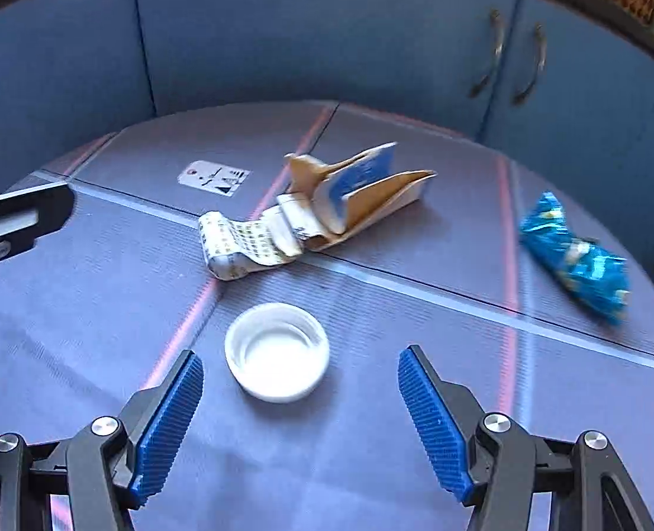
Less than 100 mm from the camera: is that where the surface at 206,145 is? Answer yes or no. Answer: No
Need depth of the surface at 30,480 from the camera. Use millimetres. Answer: Around 51 mm
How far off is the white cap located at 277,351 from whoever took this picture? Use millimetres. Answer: Around 147 mm
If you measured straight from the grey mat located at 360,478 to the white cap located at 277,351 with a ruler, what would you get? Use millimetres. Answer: Around 62 mm
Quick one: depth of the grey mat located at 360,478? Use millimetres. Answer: Around 122 mm
